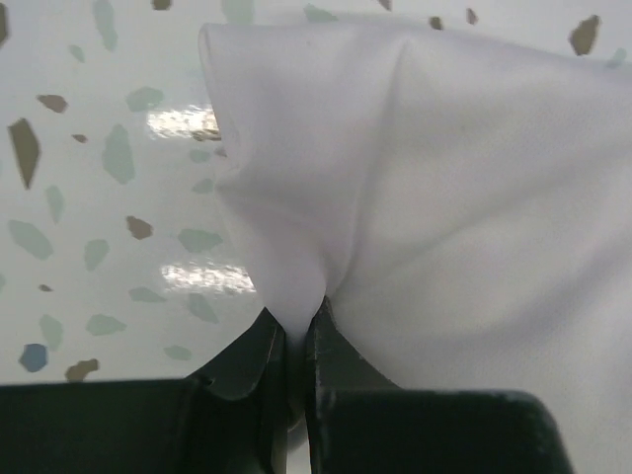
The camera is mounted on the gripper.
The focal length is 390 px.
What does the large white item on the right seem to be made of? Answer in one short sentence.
It seems to be made of thin, soft fabric.

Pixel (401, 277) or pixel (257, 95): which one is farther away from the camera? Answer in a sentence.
Comparing how far pixel (401, 277) and pixel (257, 95) are from the camera, the farther is pixel (401, 277).

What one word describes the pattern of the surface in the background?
Speckled

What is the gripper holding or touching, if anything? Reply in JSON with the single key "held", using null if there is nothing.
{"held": "white cloth"}

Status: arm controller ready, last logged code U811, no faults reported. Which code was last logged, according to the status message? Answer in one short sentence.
The last logged code was U811.

